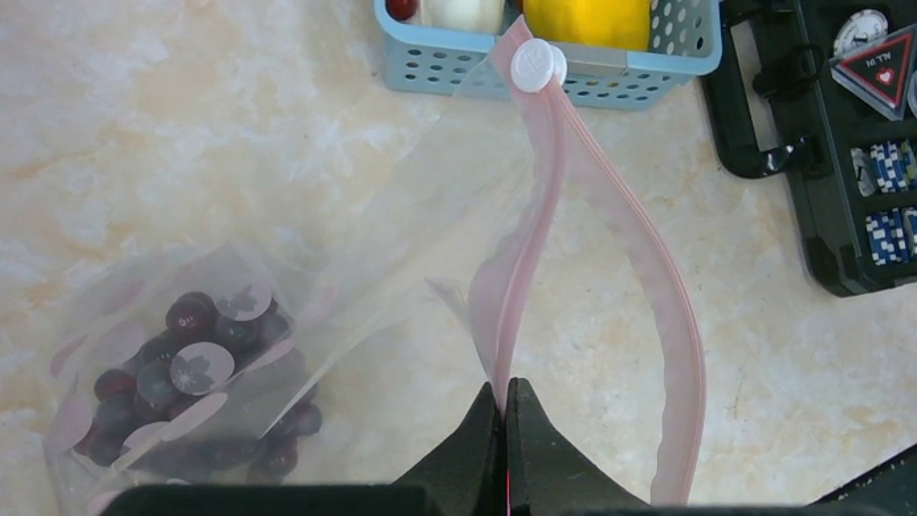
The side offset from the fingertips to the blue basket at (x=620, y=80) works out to 7.2 centimeters to the right.
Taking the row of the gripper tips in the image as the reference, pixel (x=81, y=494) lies below it.
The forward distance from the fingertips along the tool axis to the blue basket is 27.3 centimeters.
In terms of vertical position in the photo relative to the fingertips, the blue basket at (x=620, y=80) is further up.
